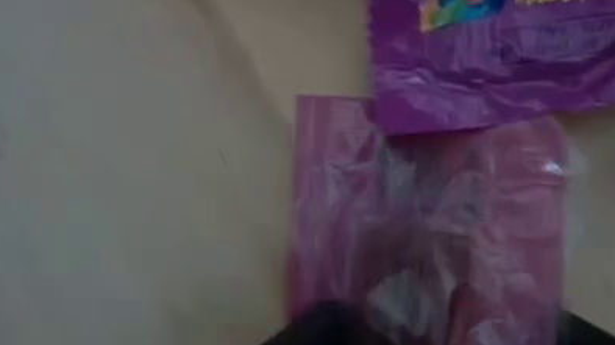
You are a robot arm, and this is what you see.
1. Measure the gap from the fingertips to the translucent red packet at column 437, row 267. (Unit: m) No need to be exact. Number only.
0.02
